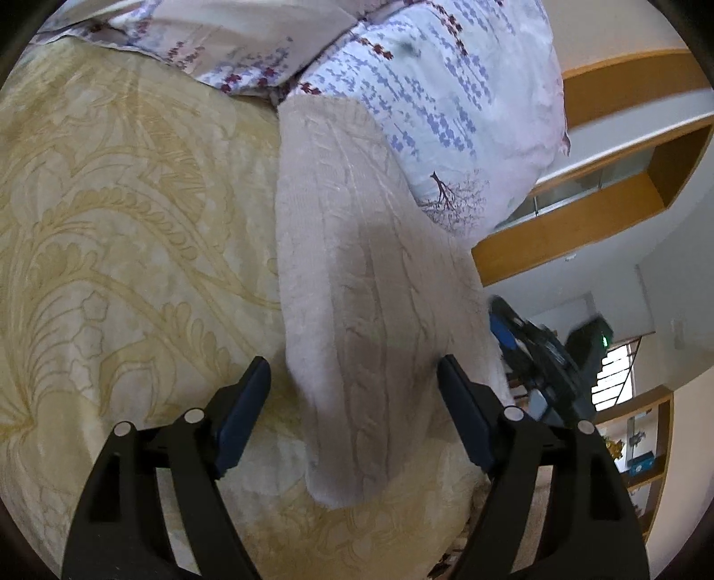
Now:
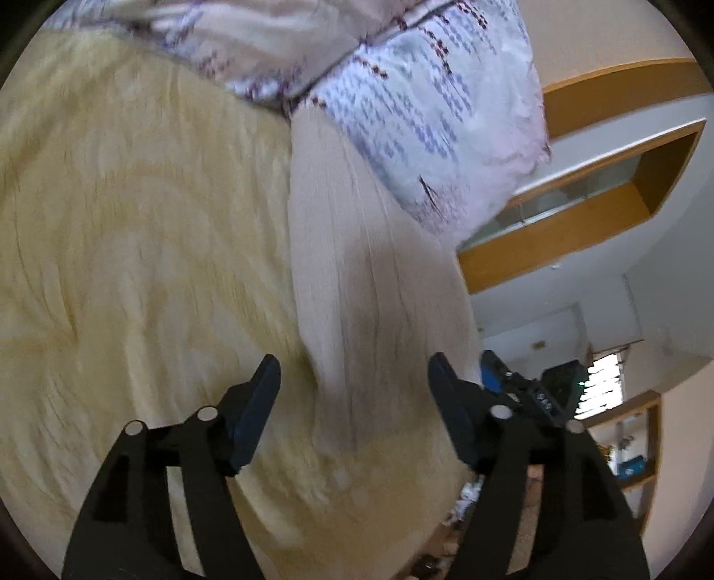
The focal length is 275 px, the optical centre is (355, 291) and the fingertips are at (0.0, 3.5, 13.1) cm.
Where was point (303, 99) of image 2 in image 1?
[292, 88]
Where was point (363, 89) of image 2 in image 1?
[364, 72]
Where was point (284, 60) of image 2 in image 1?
[265, 44]
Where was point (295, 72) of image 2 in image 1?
[279, 57]
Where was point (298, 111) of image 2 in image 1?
[287, 101]
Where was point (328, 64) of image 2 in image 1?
[320, 46]
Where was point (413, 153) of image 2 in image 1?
[425, 146]
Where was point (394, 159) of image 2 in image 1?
[403, 153]
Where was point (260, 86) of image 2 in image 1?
[239, 76]
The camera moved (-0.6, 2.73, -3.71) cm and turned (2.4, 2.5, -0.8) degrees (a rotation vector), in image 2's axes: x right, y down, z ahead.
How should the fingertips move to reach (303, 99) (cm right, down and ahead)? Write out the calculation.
Same point in image 1: (292, 88)
Lens distortion: significant, but it mostly cancels in the depth
Without the rotation = (292, 88) rotated by (-2.4, -2.5, 0.8) degrees = (284, 102)
Shift in x = 284 - 303 = -19 px
Pixels from centre = 284 - 355 = -71 px
Depth = (focal length * move right - pixels from centre * move ahead) / shift = (275 * (-0.6) - (-71) * (-3.71)) / (-19) = (-165 - 263.41) / (-19) = -428.41 / (-19) = 22.5 cm
Right of the camera ≈ -5.3 cm
Down from the camera ≈ -19.5 cm
From the fingertips = (right, down, depth) - fingertips = (-5.3, -19.5, 22.5) - (0.0, 3.5, 13.1) = (-5.3, -23.0, 9.4) cm
Between the fingers? no
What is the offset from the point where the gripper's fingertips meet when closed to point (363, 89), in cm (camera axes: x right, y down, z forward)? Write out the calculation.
Same point in image 1: (364, 72)
Lens distortion: too large to triangulate
Estimated depth ≈ 21.4 cm
Right of the camera ≈ 0.8 cm
Down from the camera ≈ -19.7 cm
From the fingertips = (right, down, depth) - fingertips = (0.8, -19.7, 21.4) - (0.0, 3.5, 13.1) = (0.8, -23.2, 8.3) cm
Between the fingers? no
